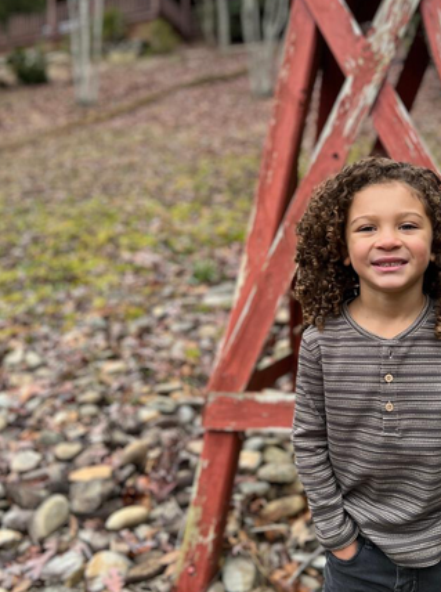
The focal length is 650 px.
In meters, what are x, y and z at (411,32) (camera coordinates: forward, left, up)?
(15.82, -4.84, 6.68)

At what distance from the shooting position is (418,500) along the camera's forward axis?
1.58m

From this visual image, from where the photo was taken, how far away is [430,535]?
1.59 metres

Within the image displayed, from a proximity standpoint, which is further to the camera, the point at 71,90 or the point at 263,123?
the point at 71,90

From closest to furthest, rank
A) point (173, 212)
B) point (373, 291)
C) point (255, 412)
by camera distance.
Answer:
1. point (373, 291)
2. point (255, 412)
3. point (173, 212)

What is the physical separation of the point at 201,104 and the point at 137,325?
38.0ft

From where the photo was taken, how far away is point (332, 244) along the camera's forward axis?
5.46ft

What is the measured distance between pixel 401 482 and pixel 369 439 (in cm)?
13

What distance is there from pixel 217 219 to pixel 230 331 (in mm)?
4946

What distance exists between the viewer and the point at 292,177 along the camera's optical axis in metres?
2.56

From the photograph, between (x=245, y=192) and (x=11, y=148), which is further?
(x=11, y=148)

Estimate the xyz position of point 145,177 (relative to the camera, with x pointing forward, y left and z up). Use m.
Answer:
(9.77, 1.13, 1.79)

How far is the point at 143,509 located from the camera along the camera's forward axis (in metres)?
3.17

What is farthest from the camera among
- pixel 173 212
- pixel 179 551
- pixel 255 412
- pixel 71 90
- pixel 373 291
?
pixel 71 90

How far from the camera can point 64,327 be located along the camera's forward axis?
5153 millimetres

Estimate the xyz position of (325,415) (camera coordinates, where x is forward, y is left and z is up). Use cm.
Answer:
(167, -27, -31)

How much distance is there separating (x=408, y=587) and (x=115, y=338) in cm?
350

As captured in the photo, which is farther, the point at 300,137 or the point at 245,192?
the point at 245,192

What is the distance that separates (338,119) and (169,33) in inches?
919

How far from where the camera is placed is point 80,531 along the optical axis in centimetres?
313

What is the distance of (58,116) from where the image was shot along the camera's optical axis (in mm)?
15953

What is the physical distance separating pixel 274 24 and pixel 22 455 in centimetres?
1362

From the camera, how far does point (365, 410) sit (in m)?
1.59
